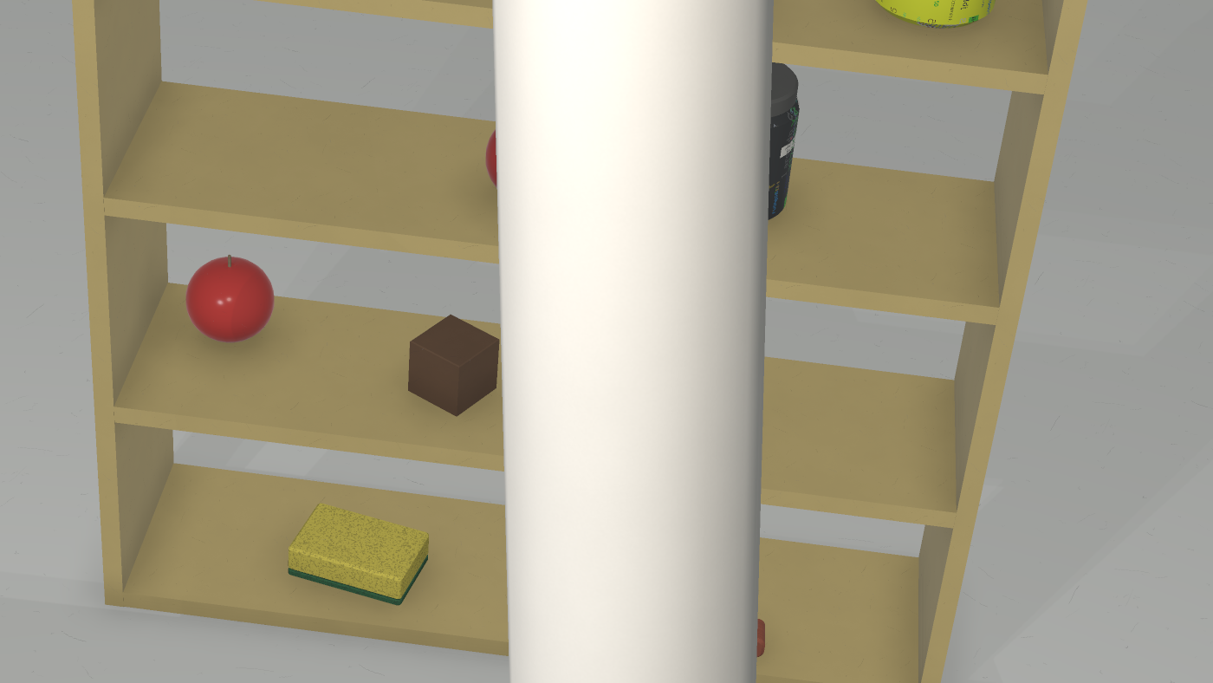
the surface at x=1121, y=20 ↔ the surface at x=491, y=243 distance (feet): 4.6
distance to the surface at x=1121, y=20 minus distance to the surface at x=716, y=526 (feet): 7.7
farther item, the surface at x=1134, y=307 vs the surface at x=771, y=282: surface at x=1134, y=307
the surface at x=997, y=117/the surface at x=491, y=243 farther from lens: surface at x=997, y=117
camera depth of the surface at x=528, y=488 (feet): 2.0
